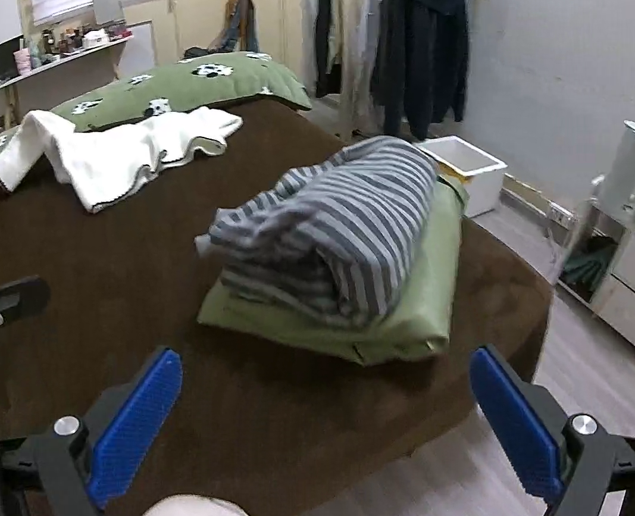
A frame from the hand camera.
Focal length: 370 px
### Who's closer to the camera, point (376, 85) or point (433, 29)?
point (433, 29)

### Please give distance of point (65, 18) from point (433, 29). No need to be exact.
about 2.2 m

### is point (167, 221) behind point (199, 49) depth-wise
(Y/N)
N

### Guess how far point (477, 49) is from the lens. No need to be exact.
about 1.3 m

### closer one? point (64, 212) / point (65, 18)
point (64, 212)

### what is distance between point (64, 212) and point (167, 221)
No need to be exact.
about 0.3 m

